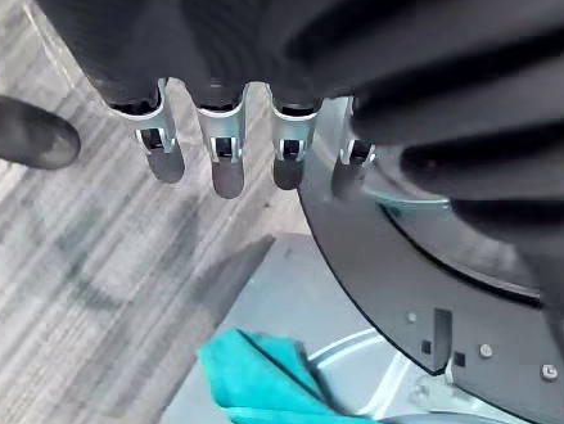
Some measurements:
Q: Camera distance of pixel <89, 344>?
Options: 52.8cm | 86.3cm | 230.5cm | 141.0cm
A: 52.8cm
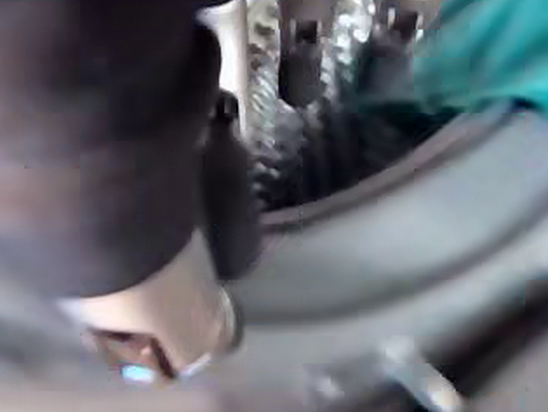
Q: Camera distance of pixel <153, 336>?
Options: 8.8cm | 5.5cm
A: 8.8cm
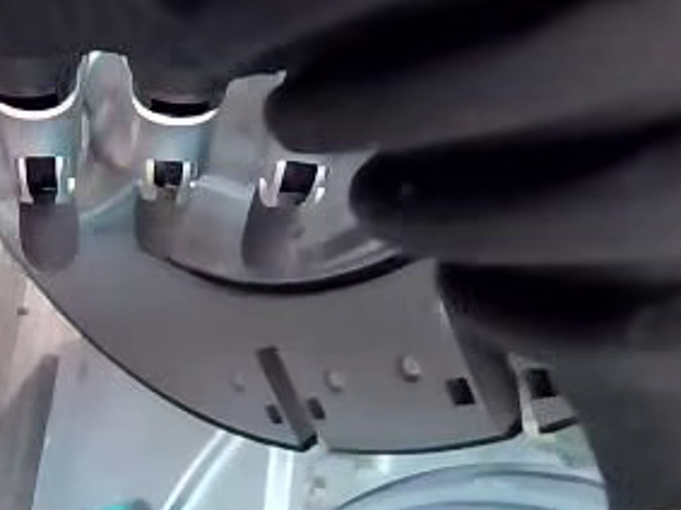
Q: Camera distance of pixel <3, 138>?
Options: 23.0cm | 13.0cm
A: 13.0cm
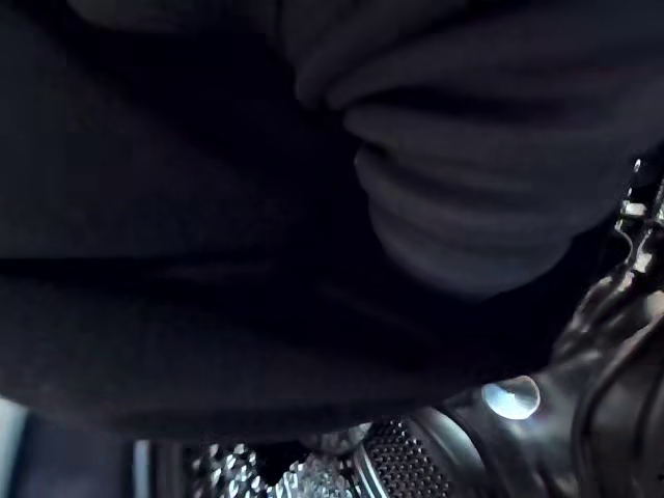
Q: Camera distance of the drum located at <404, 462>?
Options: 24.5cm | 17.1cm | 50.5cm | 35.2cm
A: 50.5cm
